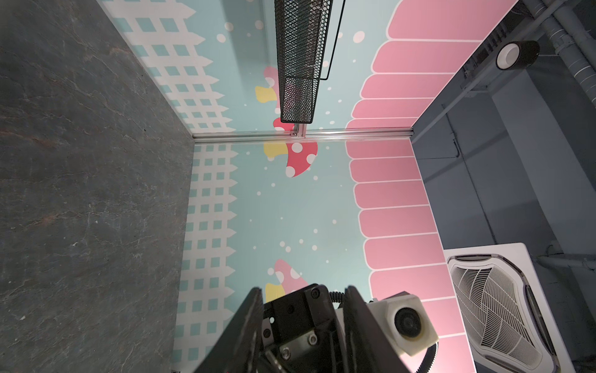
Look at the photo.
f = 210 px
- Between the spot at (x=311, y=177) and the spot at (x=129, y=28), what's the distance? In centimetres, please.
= 66
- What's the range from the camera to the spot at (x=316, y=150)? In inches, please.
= 35
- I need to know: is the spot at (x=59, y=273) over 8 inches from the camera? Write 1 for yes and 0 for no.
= 1
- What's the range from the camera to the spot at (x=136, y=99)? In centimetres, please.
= 48
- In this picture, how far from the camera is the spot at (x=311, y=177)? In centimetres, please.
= 85
